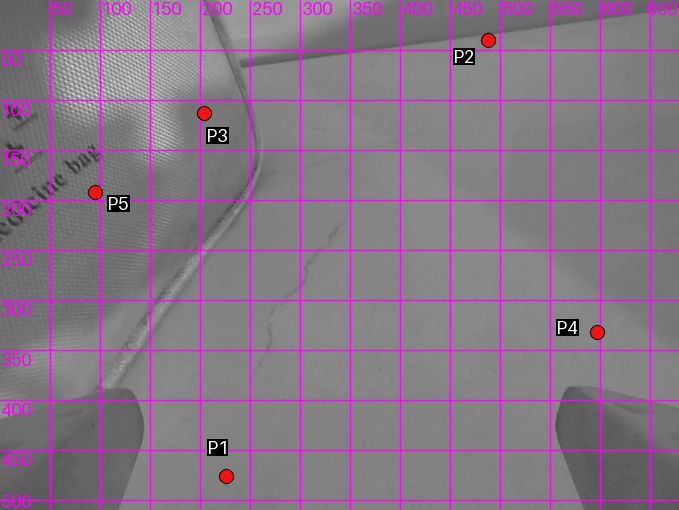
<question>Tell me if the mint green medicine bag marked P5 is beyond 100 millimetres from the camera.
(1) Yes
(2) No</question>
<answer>1</answer>
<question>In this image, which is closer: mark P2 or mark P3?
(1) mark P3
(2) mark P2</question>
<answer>1</answer>
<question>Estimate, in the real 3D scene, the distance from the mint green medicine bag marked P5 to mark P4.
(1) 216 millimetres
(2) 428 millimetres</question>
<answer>1</answer>
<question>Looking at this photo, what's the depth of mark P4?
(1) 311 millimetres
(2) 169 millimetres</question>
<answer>2</answer>
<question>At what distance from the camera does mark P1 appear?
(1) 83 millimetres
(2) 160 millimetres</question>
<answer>2</answer>
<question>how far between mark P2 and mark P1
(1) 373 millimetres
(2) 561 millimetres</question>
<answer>1</answer>
